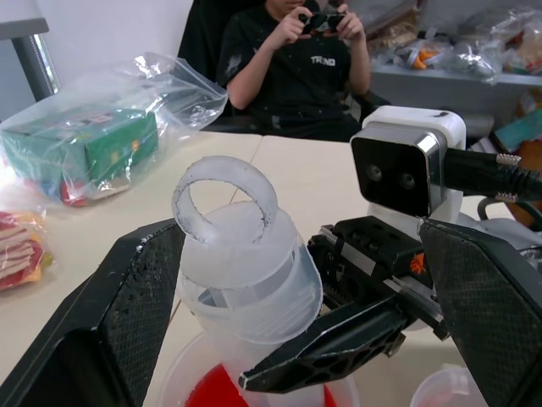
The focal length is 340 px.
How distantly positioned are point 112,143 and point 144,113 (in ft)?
0.260

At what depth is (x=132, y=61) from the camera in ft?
1.763

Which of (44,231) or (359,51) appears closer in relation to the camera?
(44,231)

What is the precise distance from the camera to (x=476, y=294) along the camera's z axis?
2.91 inches

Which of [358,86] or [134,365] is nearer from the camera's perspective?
[134,365]

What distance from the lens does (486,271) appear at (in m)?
0.071

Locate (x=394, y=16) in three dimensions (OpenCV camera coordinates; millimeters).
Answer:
(508, -783, 1366)

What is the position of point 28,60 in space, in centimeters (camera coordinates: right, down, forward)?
(-49.2, -29.4, 66.7)

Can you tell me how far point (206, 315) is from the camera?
0.372 feet

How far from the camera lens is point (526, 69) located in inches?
48.65

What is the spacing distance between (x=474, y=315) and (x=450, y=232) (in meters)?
0.021

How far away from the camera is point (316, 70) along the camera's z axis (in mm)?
1047

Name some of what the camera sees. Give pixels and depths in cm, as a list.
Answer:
- seated person (295, 58): 102.7 cm

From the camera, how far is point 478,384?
7.4cm

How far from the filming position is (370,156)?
151 millimetres

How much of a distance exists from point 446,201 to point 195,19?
42.49 inches

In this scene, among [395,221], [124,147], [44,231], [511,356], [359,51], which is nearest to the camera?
[511,356]

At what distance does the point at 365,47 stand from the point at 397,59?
16.28 inches
